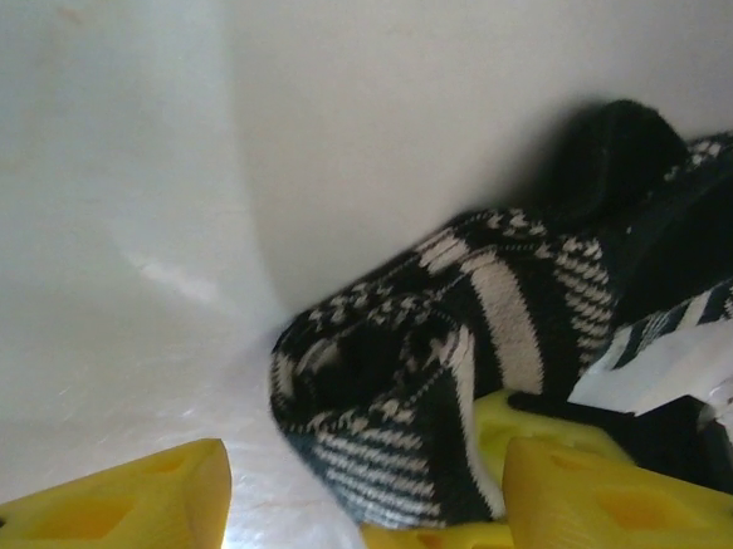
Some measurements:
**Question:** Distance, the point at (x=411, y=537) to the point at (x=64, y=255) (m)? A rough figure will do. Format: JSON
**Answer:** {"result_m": 0.09}

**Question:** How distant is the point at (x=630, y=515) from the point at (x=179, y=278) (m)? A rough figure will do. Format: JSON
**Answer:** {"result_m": 0.08}

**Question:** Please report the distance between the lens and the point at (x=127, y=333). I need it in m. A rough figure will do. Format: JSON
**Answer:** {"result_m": 0.09}

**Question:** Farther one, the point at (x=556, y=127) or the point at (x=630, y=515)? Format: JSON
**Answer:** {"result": "point at (x=556, y=127)"}

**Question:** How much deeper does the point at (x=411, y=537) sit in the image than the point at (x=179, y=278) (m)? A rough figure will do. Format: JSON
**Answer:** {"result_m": 0.03}

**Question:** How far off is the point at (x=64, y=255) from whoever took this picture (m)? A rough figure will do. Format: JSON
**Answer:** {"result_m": 0.07}

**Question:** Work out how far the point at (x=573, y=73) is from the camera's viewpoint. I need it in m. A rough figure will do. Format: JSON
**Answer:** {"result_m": 0.10}

